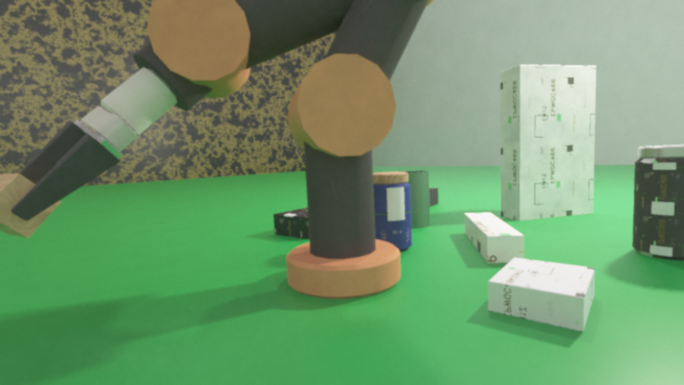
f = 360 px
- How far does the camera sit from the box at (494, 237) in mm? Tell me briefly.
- The box at (494, 237) lies at roughly 460 mm from the camera.
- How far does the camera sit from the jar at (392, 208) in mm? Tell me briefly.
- The jar at (392, 208) lies at roughly 522 mm from the camera.
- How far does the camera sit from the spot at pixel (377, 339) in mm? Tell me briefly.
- The spot at pixel (377, 339) lies at roughly 285 mm from the camera.
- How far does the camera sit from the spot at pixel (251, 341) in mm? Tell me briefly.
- The spot at pixel (251, 341) lies at roughly 292 mm from the camera.
